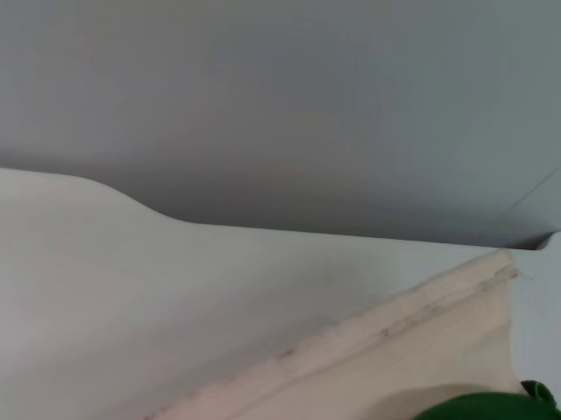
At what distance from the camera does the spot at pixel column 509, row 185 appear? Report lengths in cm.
49.6 centimetres.

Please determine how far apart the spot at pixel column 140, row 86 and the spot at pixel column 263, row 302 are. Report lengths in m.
It's about 0.179 metres.

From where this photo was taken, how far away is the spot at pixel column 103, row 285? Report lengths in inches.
It's 14.2 inches away.

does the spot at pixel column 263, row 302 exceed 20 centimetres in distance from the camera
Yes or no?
yes

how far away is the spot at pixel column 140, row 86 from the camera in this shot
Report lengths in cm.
34.9 centimetres or so.

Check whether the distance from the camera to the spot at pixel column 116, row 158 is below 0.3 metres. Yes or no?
no

